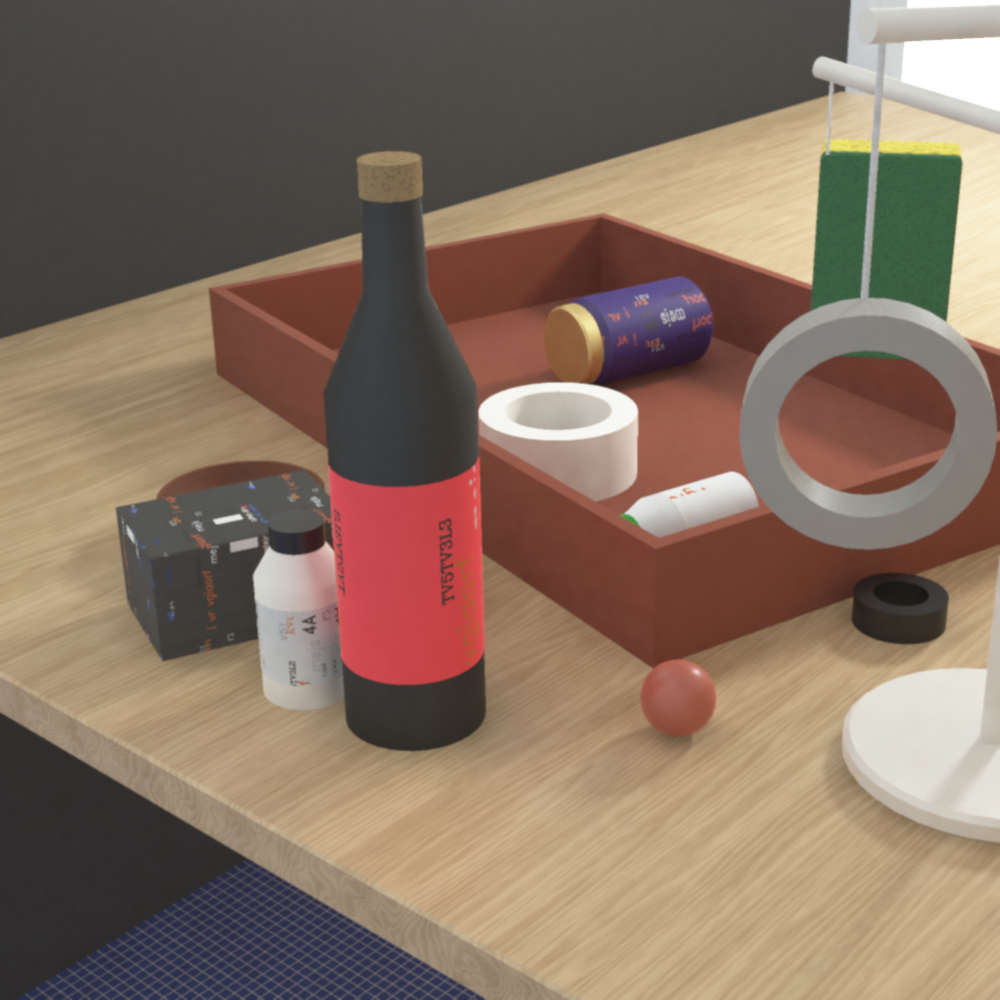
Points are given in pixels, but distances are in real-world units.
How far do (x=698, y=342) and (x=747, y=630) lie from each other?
1.433ft

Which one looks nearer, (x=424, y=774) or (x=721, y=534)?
(x=424, y=774)

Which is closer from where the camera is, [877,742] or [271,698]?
[877,742]

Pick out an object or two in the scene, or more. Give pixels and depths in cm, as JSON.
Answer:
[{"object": "sponge", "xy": [899, 225], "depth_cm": 82.3}]

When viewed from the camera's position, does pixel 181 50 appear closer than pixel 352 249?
Yes

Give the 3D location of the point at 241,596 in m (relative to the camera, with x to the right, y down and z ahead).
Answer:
(-0.149, 0.056, 0.969)

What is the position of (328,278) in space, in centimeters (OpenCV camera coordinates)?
(-14.6, -18.8, 142.3)

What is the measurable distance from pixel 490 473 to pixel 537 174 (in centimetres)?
102.9

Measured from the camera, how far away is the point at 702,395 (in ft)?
4.362

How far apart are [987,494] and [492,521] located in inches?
12.29

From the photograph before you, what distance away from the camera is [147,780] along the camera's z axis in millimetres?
880

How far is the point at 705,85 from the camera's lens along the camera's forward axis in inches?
87.33

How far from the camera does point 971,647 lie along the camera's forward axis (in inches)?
37.75

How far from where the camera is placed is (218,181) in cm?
164.6

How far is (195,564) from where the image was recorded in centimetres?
94.9

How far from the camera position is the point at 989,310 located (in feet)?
4.989

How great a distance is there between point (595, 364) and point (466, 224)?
56.5 cm

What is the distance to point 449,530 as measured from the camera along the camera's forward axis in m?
0.828
